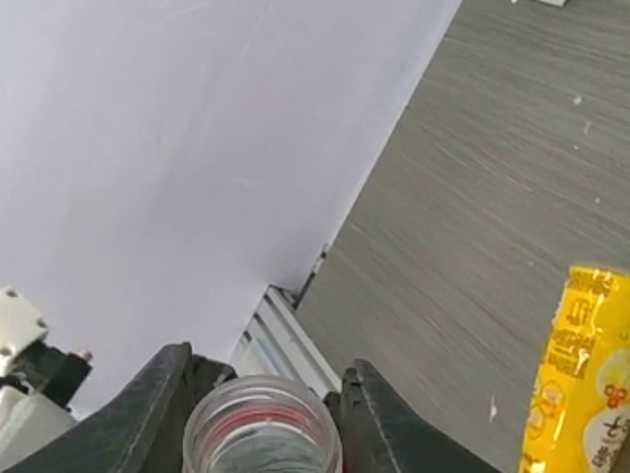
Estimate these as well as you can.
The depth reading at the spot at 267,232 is 0.895 m.
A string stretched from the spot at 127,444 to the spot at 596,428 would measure 0.432 m.
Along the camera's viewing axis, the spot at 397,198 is 0.767 m out.
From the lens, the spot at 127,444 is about 0.090 m away.
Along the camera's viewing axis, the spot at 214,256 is 0.879 m out.
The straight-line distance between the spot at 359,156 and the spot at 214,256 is 0.219 m.
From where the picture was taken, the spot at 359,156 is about 0.900 m away.
